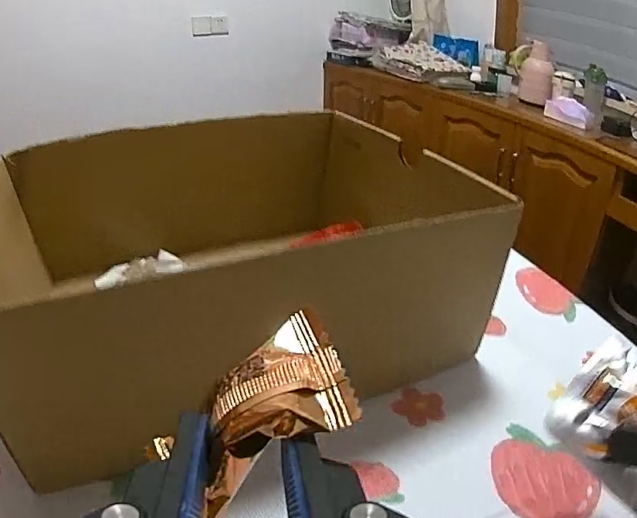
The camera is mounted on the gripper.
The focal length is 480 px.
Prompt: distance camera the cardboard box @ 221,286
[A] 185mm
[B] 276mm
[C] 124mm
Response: [A] 185mm

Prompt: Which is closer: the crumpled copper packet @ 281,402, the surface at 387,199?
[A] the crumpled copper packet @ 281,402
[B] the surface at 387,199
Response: [A] the crumpled copper packet @ 281,402

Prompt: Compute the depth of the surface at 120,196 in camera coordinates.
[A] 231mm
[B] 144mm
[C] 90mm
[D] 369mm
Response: [D] 369mm

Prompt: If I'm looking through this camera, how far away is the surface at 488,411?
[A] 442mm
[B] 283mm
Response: [B] 283mm

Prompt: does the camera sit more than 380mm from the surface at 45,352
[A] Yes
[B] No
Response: [B] No

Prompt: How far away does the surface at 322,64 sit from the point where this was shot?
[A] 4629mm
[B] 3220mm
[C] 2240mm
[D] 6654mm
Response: [C] 2240mm

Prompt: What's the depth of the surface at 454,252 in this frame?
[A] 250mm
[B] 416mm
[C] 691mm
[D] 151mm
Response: [A] 250mm

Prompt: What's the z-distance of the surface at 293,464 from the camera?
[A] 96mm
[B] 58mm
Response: [A] 96mm

